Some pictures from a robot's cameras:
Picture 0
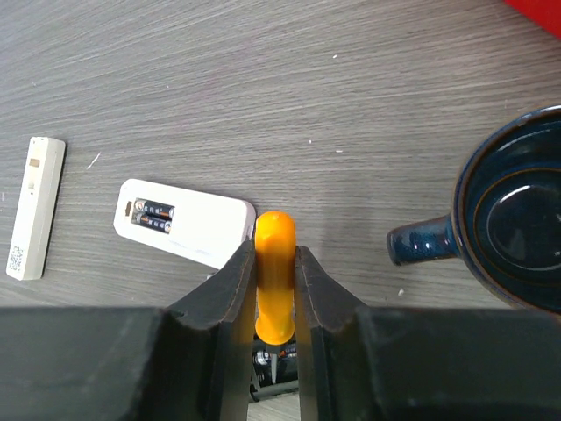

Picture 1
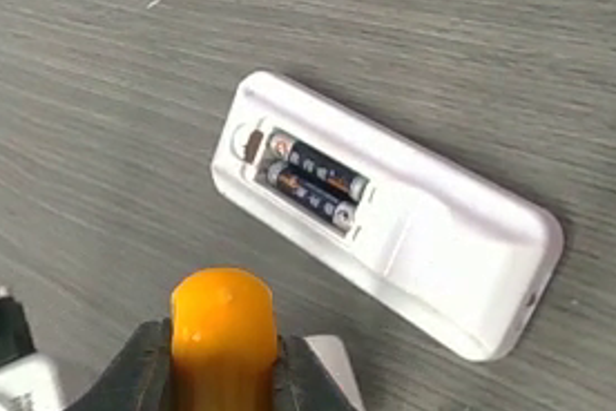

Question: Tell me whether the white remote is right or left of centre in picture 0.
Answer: left

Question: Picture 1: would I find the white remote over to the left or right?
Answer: right

